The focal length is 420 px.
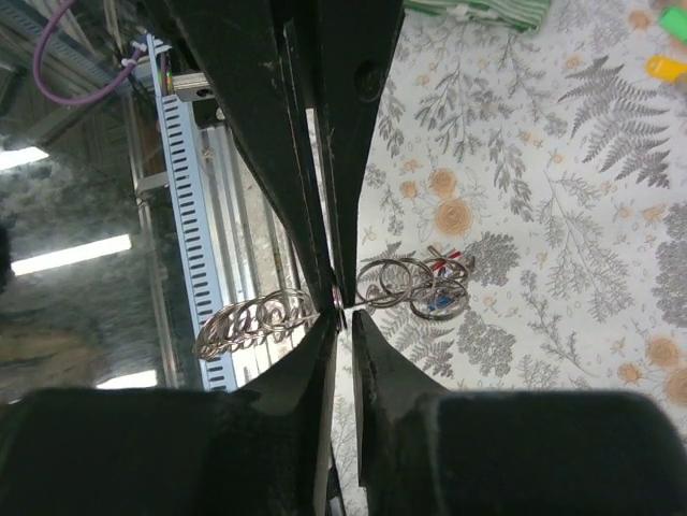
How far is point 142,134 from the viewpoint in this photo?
0.51 m

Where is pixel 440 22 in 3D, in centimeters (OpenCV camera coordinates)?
(10.6, -27.3, 47.4)

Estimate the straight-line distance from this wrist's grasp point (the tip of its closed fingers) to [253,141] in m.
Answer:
0.07

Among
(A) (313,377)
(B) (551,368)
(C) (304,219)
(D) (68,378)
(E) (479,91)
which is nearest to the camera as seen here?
(A) (313,377)

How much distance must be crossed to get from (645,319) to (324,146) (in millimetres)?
450

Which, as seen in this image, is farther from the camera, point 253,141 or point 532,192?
point 532,192

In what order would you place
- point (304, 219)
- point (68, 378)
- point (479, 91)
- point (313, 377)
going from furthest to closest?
point (68, 378) → point (479, 91) → point (304, 219) → point (313, 377)

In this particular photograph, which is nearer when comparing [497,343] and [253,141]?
[253,141]

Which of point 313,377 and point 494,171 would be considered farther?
point 494,171

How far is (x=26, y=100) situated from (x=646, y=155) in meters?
0.74

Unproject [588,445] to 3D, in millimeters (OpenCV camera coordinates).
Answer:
(18, 14, 32)

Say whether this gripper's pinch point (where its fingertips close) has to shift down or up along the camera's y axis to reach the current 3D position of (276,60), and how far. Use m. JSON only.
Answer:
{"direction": "up", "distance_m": 0.064}

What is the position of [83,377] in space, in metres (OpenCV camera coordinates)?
(-0.318, 0.138, 0.501)

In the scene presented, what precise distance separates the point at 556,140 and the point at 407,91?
6.71 inches

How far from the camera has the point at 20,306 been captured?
51.9cm

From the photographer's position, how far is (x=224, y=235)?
0.49m

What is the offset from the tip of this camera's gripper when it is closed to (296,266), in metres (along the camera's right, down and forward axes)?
(-0.057, -0.015, 0.328)

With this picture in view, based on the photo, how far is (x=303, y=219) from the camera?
124 millimetres

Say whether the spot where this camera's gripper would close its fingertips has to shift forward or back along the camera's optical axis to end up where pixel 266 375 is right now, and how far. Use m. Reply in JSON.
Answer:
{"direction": "back", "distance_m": 0.062}

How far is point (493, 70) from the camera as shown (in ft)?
1.52

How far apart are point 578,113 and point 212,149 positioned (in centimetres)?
41.4

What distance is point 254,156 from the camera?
110 mm

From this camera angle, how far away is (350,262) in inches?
5.39

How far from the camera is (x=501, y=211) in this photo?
45.1 centimetres

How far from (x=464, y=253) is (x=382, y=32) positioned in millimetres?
380

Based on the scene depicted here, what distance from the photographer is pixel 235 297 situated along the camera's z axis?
0.48m

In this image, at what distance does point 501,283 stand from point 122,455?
45.3 cm
